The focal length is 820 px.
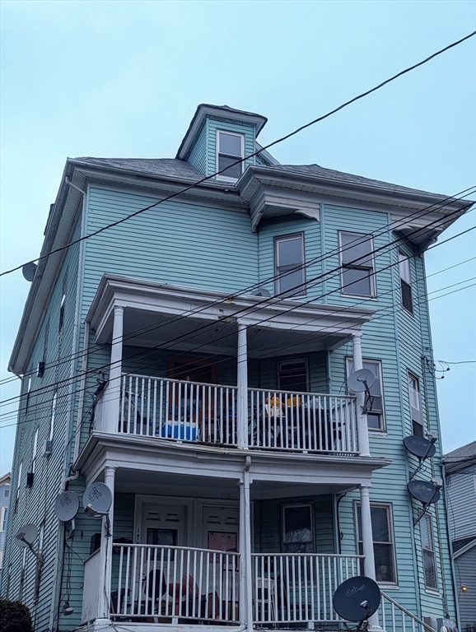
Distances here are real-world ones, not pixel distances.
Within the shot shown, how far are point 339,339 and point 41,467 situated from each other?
8.64 m

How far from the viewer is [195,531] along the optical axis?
16.1m

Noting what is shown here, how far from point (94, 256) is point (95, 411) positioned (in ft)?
12.6

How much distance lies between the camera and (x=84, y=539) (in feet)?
49.5

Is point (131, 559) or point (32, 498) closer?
point (131, 559)

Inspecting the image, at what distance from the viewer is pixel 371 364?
709 inches

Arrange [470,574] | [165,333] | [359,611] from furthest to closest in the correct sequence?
[470,574]
[165,333]
[359,611]

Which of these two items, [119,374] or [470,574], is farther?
[470,574]

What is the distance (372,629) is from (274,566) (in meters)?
1.98

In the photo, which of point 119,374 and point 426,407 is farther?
point 426,407

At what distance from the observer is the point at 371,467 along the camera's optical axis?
49.7 ft

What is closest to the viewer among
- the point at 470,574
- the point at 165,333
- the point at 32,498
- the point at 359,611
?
the point at 359,611

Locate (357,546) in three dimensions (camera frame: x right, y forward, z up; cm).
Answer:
(235, 1611, -451)

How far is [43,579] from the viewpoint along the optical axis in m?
17.0

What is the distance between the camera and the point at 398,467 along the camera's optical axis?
17141 mm

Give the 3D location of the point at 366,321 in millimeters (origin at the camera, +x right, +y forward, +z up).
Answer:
(2552, 16297, -106)

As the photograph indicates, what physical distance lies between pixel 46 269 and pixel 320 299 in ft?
26.1

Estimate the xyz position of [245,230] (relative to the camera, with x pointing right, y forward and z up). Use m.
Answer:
(0.16, 19.16, 1.98)

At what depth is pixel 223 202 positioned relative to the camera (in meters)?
19.2

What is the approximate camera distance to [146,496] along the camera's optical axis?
15891 mm

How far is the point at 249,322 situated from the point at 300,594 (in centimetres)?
495

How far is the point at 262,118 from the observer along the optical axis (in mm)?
21469

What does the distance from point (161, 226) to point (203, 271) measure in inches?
54.1
